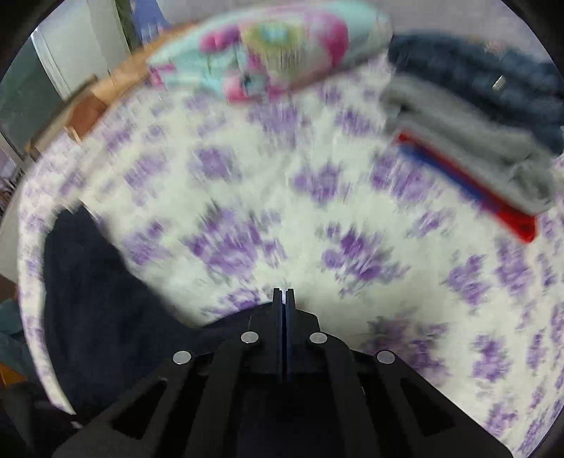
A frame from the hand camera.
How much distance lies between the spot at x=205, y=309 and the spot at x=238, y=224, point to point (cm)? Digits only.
7.3
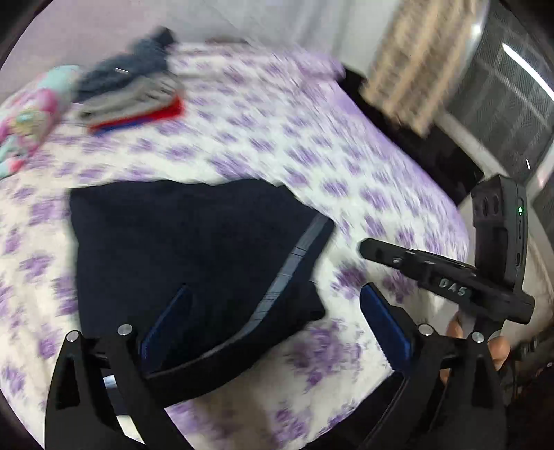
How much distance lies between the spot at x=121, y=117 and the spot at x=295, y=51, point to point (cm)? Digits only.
72.2
